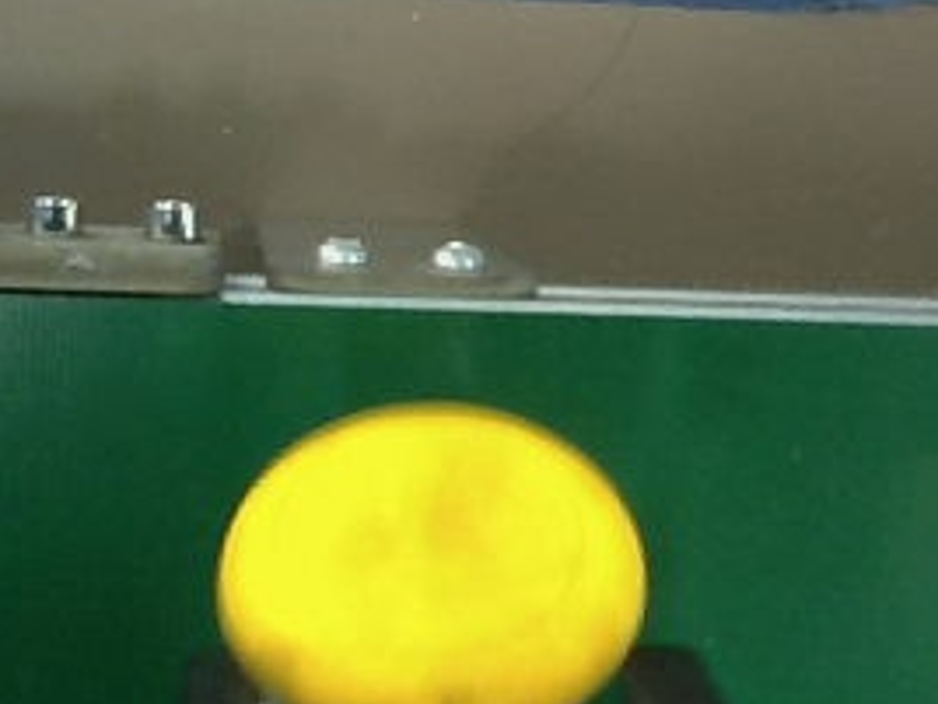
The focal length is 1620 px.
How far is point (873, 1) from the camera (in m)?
0.268
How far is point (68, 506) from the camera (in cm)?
19.7
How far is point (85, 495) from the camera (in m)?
0.197
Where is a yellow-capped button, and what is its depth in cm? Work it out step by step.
Pixel: (428, 572)
Endpoints: (222, 569), (642, 569)
Size in the image = 642 - 222 = 420 px
True size: about 4.1 cm
Distance = focal length * true size / size in the image = 1620 * 4.1 / 420 = 15.8 cm
